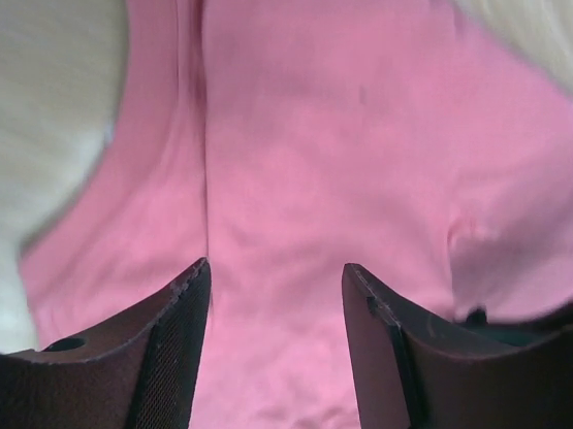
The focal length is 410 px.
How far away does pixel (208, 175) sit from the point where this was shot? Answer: Somewhere near 21.1 cm.
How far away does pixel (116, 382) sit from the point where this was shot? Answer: Somewhere near 6.2 cm.
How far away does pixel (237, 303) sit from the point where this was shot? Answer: Somewhere near 26.5 cm.
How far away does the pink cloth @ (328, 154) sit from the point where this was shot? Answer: Somewhere near 23.0 cm.
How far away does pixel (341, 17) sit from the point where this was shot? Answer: Somewhere near 19.1 cm.
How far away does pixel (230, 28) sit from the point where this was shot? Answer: Somewhere near 17.6 cm.
